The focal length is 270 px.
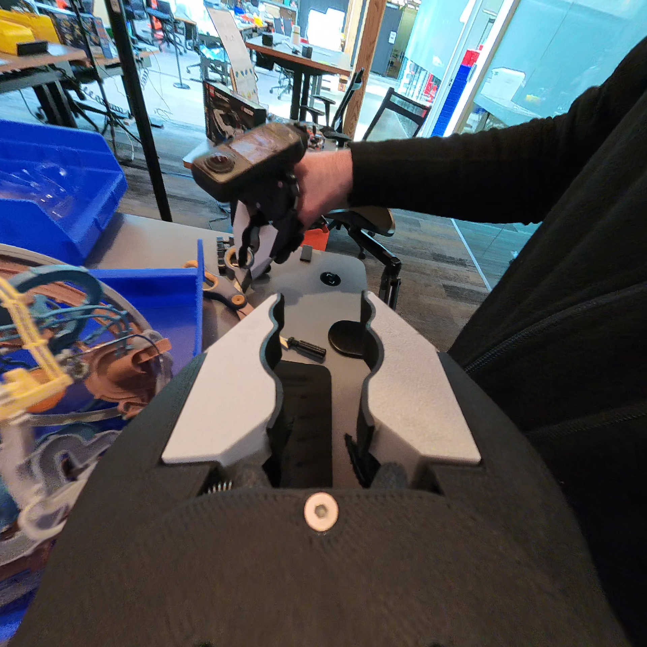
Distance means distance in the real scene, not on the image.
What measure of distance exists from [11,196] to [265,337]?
50.7 centimetres

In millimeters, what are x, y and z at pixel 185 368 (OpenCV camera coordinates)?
(-44, 14, 86)

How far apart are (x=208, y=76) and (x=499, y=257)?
5573 millimetres

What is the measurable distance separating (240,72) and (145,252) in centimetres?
175.2

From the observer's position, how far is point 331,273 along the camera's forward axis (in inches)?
18.29

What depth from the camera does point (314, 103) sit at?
443.9 centimetres

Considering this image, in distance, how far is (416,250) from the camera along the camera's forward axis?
8.277ft

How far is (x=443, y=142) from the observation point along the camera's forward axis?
12.74 inches

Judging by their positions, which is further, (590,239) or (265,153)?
(265,153)

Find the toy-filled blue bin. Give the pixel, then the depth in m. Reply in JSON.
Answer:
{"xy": [168, 297], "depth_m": 0.340}

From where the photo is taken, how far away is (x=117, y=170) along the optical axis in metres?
0.44

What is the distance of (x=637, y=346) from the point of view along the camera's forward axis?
143 millimetres

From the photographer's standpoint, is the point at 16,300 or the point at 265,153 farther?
the point at 265,153

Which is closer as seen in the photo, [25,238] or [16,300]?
[16,300]

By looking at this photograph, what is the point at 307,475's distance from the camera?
0.24 meters

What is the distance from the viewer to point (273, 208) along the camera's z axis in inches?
12.26

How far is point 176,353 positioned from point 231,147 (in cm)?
22.2

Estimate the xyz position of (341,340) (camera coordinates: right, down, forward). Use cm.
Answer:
(2.4, 2.3, 36.7)
